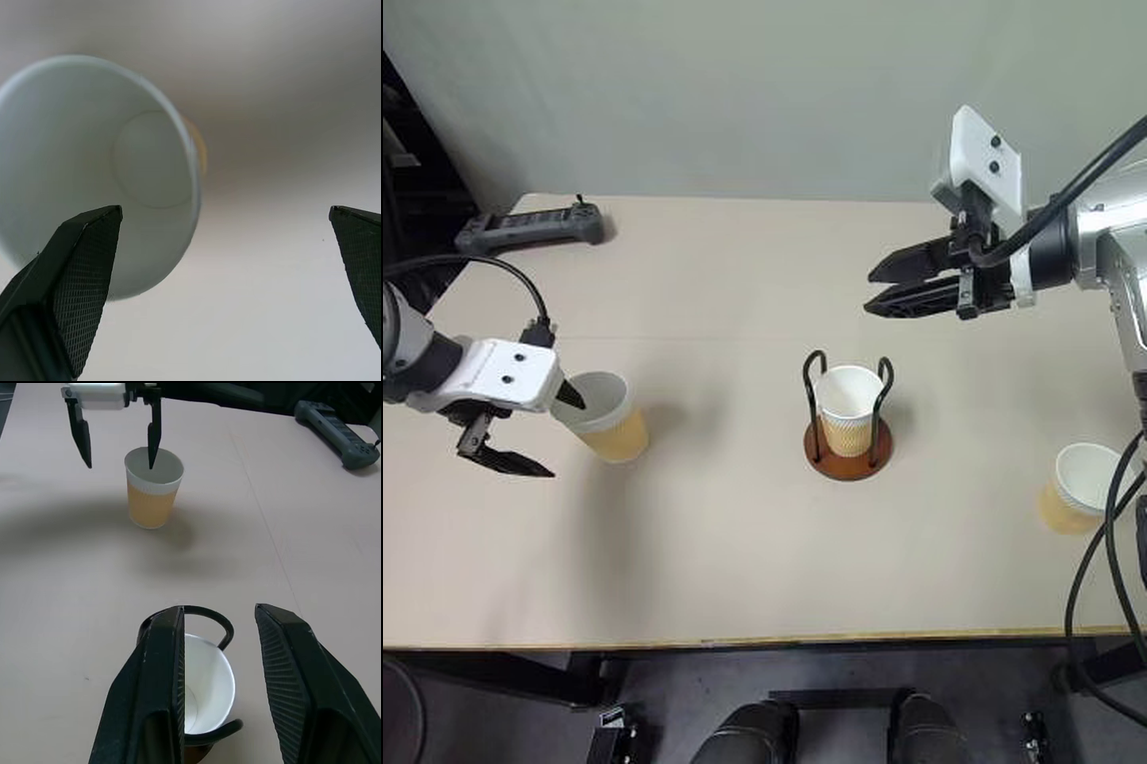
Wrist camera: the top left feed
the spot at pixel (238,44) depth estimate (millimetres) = 170
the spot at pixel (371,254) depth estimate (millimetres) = 80
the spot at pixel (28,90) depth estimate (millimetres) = 97
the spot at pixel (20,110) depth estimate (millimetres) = 104
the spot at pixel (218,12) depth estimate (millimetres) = 167
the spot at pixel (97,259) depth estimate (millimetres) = 81
